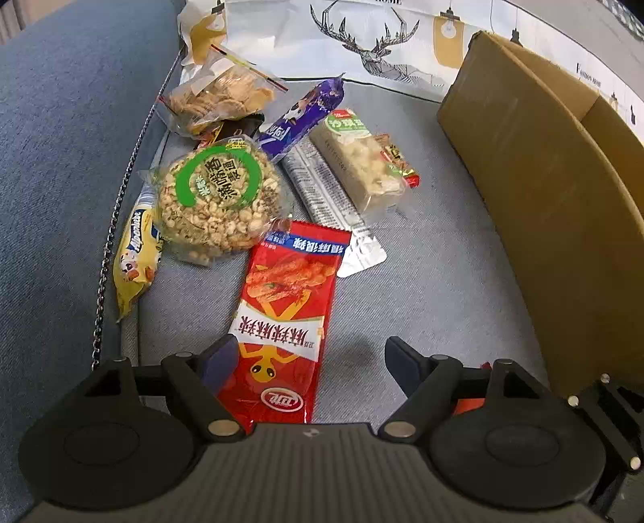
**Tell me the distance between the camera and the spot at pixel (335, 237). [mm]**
204 mm

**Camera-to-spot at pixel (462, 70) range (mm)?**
237 mm

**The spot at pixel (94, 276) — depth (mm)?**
139 mm

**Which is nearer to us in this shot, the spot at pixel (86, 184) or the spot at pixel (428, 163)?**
The spot at pixel (86, 184)

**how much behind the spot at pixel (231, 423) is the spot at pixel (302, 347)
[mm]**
103 mm

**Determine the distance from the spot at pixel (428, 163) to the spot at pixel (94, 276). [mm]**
292 mm

